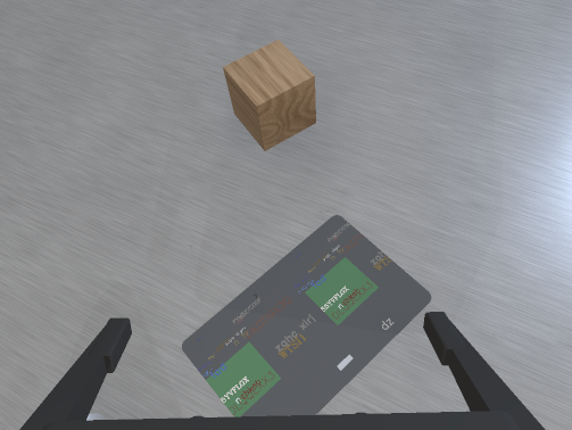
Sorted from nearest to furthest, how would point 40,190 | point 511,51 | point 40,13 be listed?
1. point 40,190
2. point 511,51
3. point 40,13

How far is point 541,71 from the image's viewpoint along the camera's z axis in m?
0.24

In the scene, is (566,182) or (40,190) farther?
(40,190)

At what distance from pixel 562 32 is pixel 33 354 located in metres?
0.30

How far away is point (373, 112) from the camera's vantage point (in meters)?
0.23

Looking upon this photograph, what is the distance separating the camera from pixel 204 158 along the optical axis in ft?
0.73

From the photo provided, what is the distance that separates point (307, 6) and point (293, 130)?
0.10 metres

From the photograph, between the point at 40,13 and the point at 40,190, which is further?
the point at 40,13

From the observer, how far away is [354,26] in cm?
26.5

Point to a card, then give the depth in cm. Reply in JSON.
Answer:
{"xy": [306, 324], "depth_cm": 17.7}

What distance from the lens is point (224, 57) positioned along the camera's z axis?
0.26 m

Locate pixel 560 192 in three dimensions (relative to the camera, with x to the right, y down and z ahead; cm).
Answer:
(11.8, -0.9, 19.9)

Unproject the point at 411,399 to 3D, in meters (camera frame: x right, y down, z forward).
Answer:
(0.044, 0.066, 0.161)

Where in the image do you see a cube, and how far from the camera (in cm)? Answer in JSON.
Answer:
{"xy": [272, 93], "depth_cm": 20.1}

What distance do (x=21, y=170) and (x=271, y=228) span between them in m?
0.13

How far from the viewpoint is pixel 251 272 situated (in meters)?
0.19

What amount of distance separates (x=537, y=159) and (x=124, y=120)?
0.661 ft

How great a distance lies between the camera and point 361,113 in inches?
9.10

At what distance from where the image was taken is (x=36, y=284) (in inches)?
7.70
